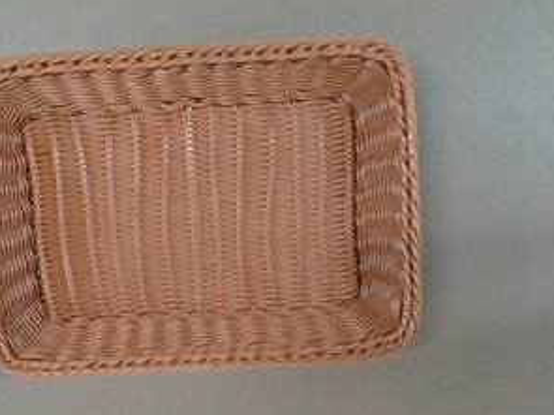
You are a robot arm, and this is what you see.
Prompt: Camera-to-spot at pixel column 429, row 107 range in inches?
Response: 25.1

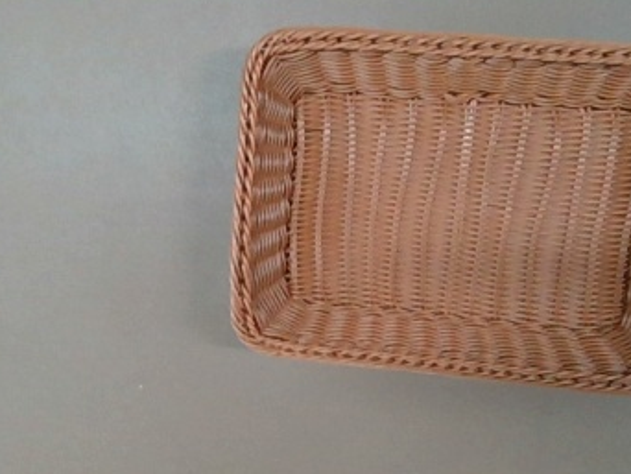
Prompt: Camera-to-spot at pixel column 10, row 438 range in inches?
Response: 25.5

